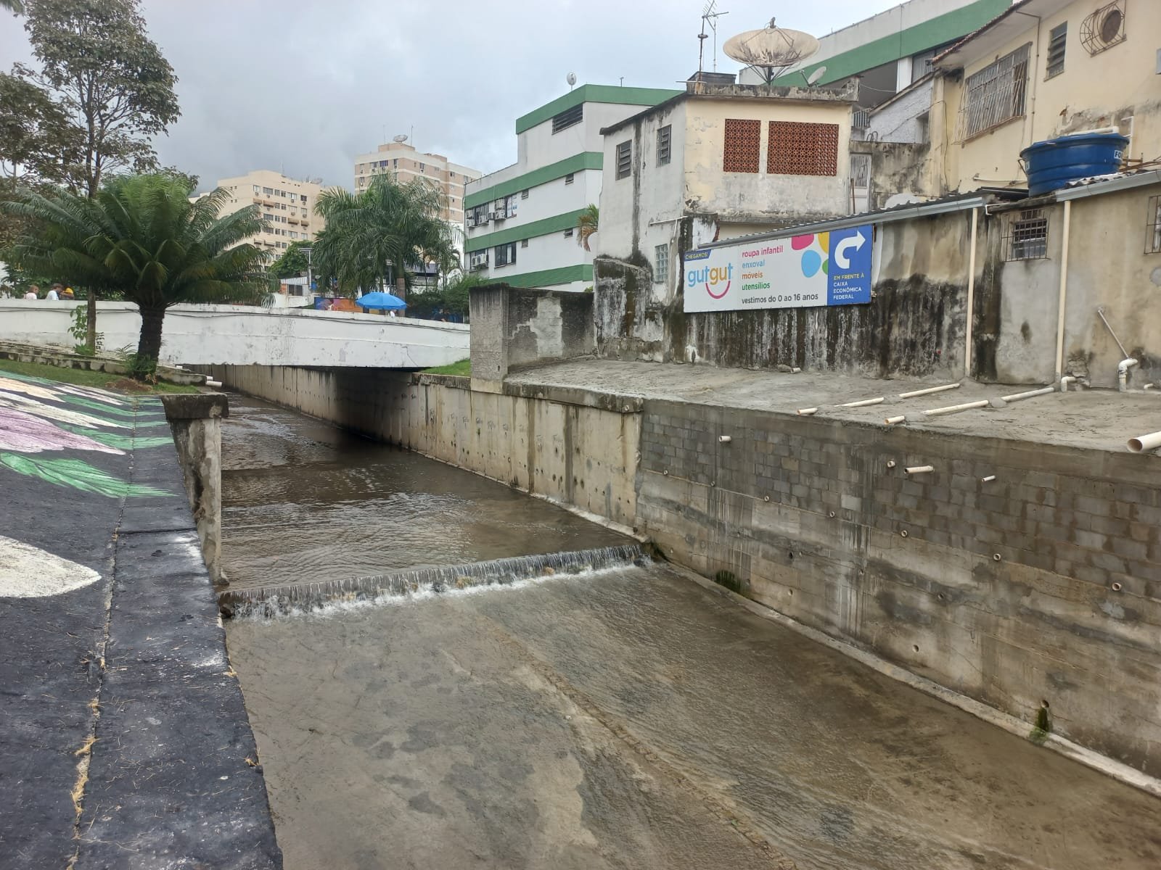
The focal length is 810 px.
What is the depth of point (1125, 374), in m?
9.19
